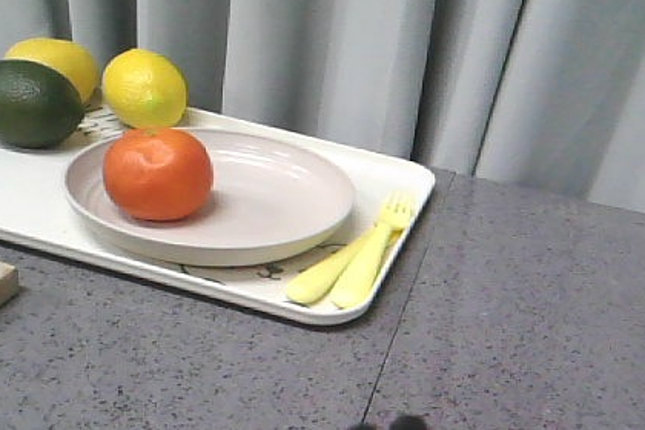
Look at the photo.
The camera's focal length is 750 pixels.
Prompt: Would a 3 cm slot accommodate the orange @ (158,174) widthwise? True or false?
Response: false

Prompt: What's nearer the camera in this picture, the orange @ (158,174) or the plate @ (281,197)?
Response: The orange sits closer.

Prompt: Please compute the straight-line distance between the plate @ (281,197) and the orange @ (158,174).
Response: Close to 119 mm.

